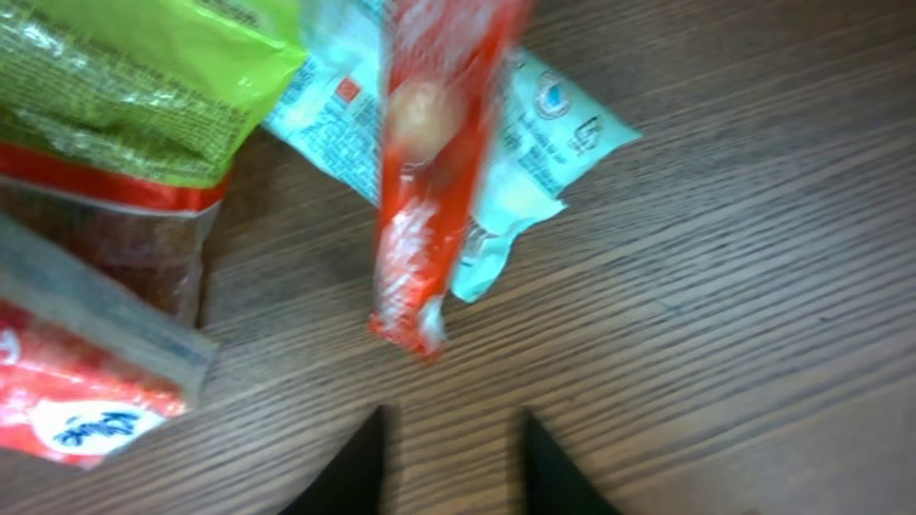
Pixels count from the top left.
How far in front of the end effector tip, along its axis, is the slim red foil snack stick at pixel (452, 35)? 2.6cm
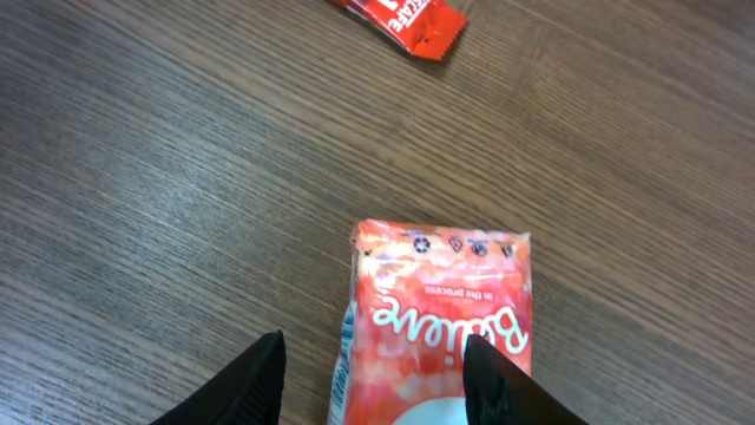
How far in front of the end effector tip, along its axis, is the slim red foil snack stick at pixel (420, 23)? 9.9cm
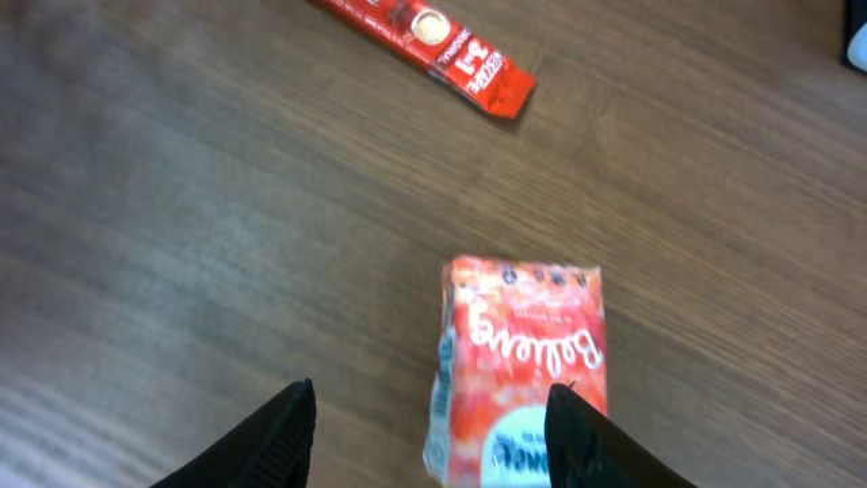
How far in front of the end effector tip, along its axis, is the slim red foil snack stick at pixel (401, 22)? 14.7cm
